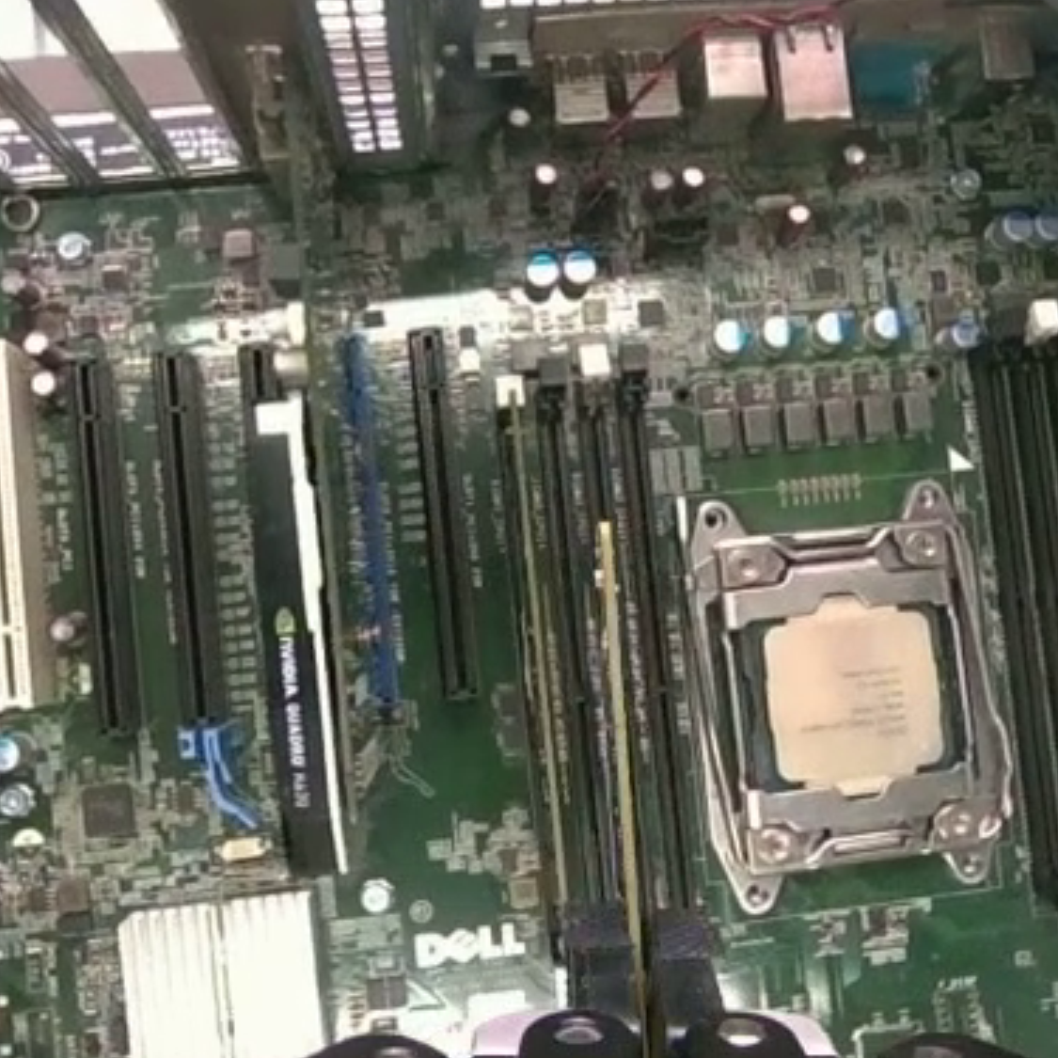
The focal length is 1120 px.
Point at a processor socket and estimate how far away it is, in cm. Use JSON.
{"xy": [850, 732], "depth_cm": 27.6}
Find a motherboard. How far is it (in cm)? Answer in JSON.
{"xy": [407, 568], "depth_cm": 27.6}
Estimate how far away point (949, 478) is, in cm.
29.0
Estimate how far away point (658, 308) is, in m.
0.285
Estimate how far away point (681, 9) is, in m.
0.254
